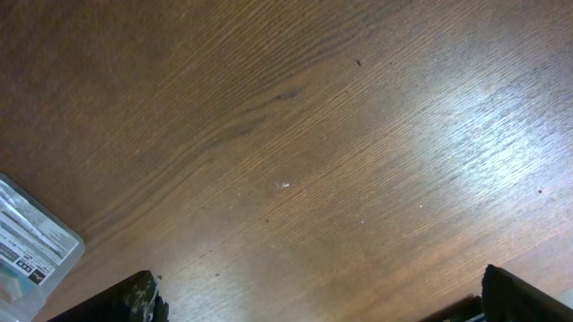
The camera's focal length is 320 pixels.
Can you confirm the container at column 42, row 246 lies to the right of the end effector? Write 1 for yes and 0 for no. 0
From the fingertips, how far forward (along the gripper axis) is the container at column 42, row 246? 14.3 centimeters.
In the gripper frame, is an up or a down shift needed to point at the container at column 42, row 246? Down.
